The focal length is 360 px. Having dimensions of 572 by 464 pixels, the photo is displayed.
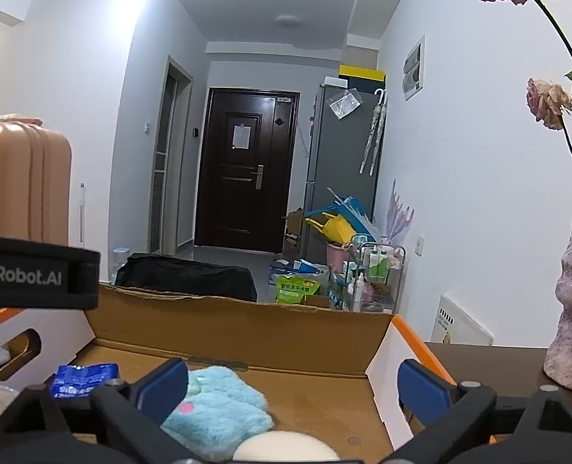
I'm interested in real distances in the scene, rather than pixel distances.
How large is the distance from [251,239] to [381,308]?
298.4cm

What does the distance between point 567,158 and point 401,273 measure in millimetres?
1282

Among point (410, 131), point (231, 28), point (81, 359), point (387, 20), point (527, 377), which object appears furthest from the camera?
point (231, 28)

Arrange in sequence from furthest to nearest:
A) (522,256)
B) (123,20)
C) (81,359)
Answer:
(123,20)
(522,256)
(81,359)

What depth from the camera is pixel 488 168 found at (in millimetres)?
1039

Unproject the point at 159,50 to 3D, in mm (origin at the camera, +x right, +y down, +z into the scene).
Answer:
(-1131, -1682, 2848)

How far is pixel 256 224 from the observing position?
4.645 m

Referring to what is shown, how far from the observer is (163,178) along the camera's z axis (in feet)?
11.996

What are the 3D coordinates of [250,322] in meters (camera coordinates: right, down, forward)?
(-0.032, 0.081, 0.317)

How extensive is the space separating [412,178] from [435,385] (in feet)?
6.386

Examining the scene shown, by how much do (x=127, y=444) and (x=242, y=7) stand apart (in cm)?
391.1

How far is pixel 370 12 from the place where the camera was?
106.84 inches

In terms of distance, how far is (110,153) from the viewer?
239.1cm

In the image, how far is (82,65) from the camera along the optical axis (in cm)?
230.9

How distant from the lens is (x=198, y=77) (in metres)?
4.076

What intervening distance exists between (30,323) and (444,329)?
1267 millimetres

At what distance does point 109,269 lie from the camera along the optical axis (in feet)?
8.375

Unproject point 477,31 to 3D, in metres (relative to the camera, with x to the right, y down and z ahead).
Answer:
(0.720, -0.806, 1.097)

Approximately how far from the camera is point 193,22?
11.422ft

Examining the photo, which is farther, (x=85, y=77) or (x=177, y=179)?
(x=177, y=179)

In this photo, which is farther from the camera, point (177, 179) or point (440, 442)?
point (177, 179)

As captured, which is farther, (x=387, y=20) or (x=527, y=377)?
(x=387, y=20)

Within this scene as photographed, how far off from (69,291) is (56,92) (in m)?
3.103
